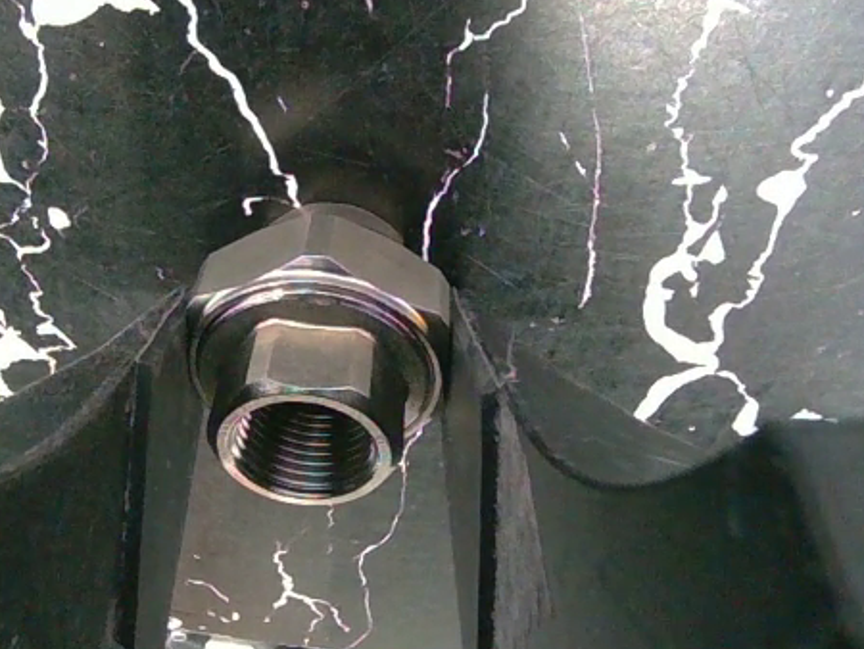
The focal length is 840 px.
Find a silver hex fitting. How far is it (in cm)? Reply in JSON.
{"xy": [319, 308], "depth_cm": 11.9}
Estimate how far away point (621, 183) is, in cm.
13.6
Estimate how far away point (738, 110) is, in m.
0.126
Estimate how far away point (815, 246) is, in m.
0.141
